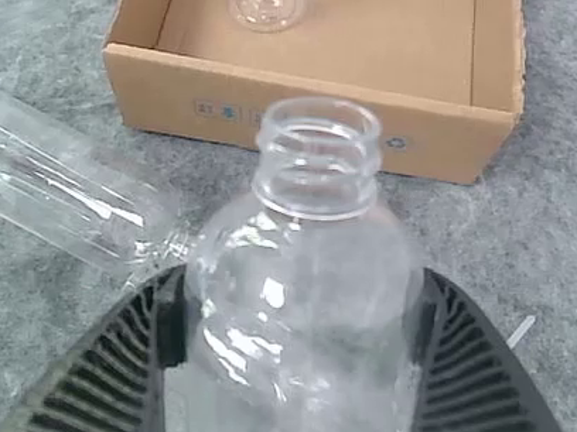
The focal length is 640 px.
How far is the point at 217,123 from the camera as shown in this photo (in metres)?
0.263

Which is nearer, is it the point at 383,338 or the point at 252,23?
the point at 383,338

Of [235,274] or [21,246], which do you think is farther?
[21,246]

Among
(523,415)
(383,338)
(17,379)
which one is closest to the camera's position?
(523,415)

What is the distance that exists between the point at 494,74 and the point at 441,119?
4.5cm

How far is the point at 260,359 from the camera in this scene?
0.127 meters

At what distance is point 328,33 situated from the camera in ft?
0.974

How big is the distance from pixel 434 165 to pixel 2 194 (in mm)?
179

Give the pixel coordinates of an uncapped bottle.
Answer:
(300, 329)

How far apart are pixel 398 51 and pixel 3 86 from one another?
0.180m

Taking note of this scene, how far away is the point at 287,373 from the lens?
0.127m

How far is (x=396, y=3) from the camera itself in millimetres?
304

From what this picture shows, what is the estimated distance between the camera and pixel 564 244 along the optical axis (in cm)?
25.7

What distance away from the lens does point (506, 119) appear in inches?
8.94

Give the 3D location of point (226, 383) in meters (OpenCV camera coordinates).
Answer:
(-0.012, 0.033, 0.130)

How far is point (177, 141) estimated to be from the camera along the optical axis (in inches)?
10.92

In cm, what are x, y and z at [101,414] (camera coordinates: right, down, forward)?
(-2.6, 2.8, 9.3)

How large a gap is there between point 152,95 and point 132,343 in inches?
6.30
